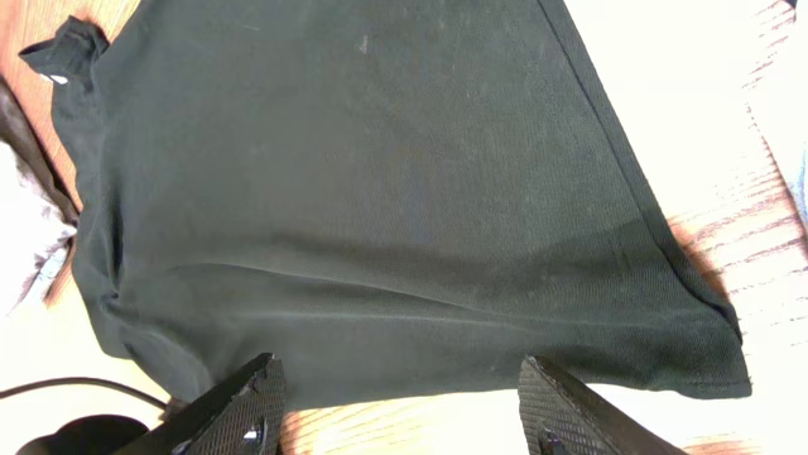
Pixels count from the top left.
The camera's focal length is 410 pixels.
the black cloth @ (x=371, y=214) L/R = left
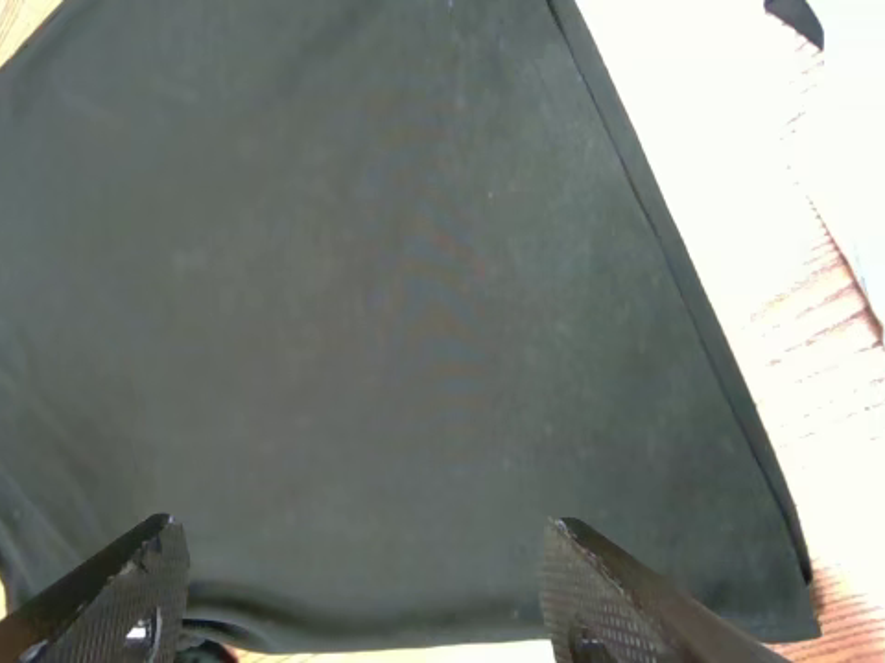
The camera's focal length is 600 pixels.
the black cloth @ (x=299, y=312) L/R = left
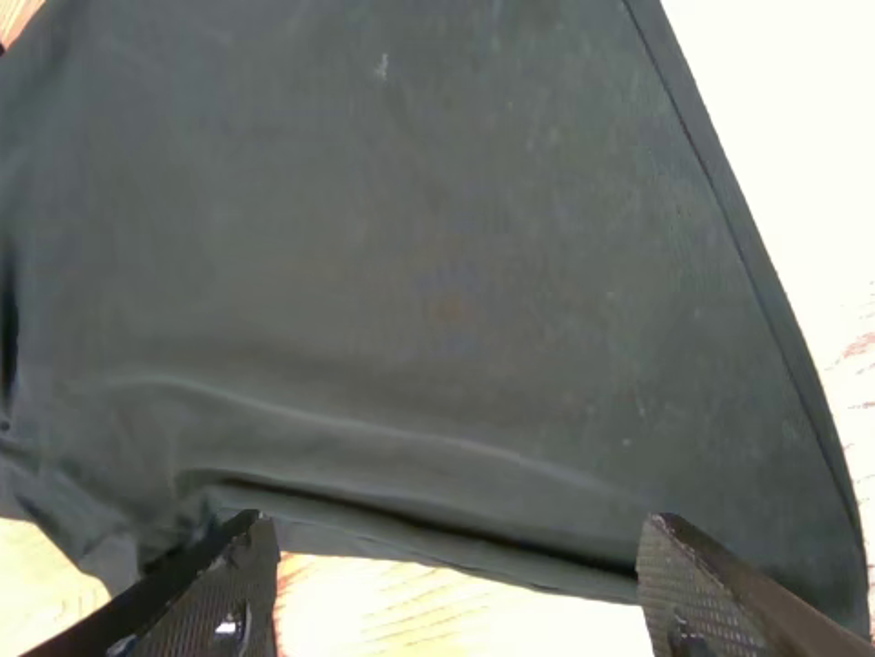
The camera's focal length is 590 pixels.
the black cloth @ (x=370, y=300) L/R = left
